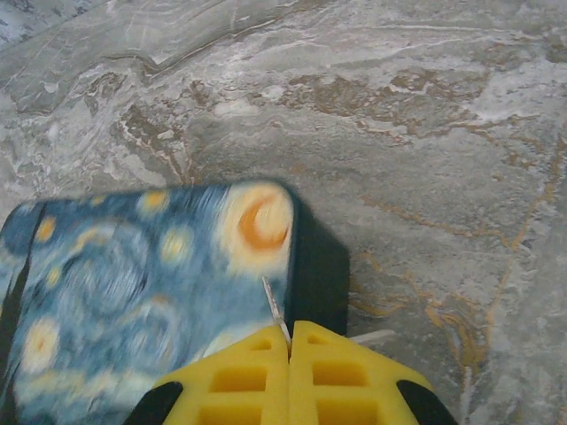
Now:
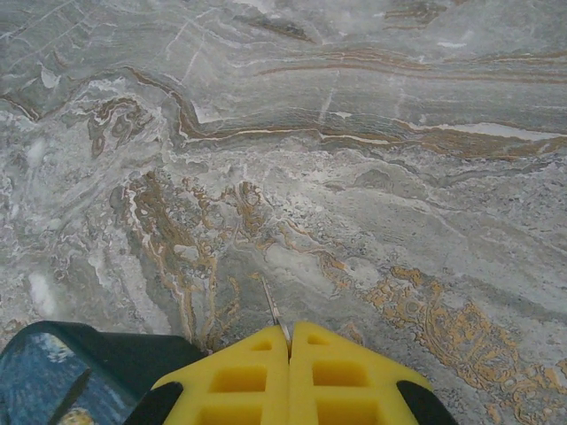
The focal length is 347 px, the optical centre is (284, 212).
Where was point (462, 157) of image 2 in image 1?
[318, 7]
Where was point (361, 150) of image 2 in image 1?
[259, 31]
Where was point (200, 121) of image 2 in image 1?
[157, 63]
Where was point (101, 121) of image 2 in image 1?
[93, 94]
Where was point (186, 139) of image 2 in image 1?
[151, 77]
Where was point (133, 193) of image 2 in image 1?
[124, 121]
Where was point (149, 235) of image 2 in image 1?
[140, 138]
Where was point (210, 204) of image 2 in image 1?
[174, 103]
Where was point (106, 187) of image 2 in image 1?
[106, 127]
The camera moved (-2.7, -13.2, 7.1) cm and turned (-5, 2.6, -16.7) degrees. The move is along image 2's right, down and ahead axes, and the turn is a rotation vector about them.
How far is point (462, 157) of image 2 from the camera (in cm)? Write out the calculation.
Same point in image 1: (318, 7)
Lens distortion: small
With the camera's turn undone = (318, 7) rotated by (5, -2.6, 16.7) degrees = (369, -17)
Disparity in y = -17 - 157 = -174 px
Pixels from centre = -17 - 212 = -229 px
Depth = (focal length * move down - pixels from centre * move ahead) / disparity = (347 * (-13.2) - (-229) * 7.1) / (-174) = (-4580.4 - (-1625.9)) / (-174) = -2954.5 / (-174) = 17.0 cm
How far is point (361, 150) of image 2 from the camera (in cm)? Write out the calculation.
Same point in image 1: (259, 31)
Lens distortion: small
With the camera's turn undone = (259, 31) rotated by (5, -2.6, 16.7) degrees = (302, -11)
Disparity in y = -11 - 150 = -161 px
Pixels from centre = -11 - 212 = -223 px
Depth = (focal length * move down - pixels from centre * move ahead) / disparity = (347 * (-13.2) - (-223) * 7.1) / (-161) = (-4580.4 - (-1583.3)) / (-161) = -2997.1 / (-161) = 18.6 cm
